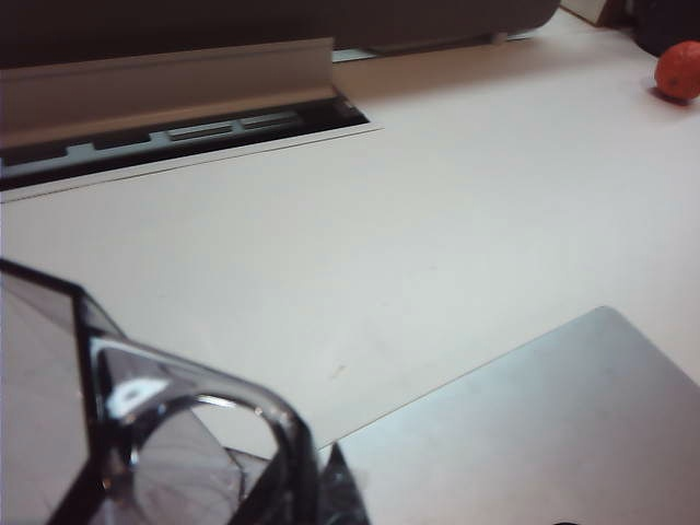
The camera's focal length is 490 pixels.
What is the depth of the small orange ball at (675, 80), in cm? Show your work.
Physical span ~ 8.4 cm
Endpoints: (675, 45), (675, 104)
Span in pixels = 104 - 45 = 59 px
Depth = focal length * physical span / span in pixels = 490 * 8.4 / 59 = 69.8 cm
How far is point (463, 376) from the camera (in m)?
0.322
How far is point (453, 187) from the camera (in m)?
0.509
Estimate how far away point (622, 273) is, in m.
0.450
